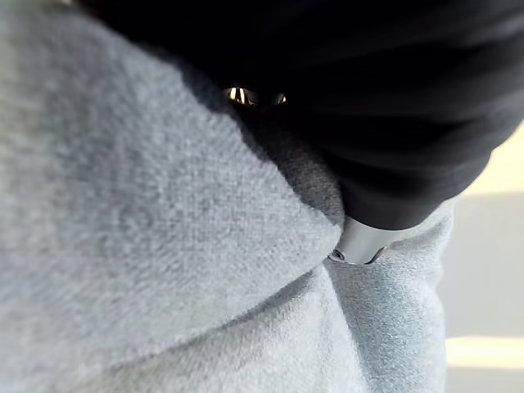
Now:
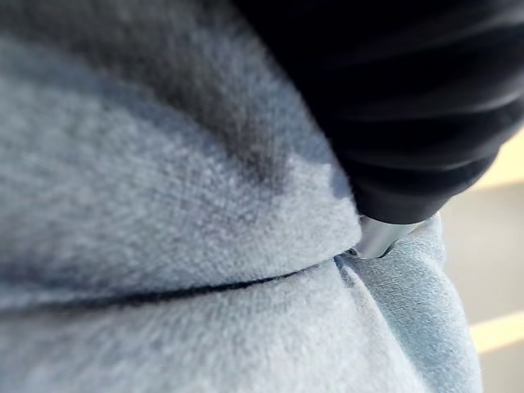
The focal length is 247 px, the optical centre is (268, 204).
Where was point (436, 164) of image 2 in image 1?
on the gripper
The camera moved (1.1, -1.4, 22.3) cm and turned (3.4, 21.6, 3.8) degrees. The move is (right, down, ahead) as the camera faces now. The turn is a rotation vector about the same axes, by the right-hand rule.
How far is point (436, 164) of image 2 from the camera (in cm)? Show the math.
Match in image 1: it moves with the camera, so can't triangulate
Depth by eye ≈ 5.1 cm
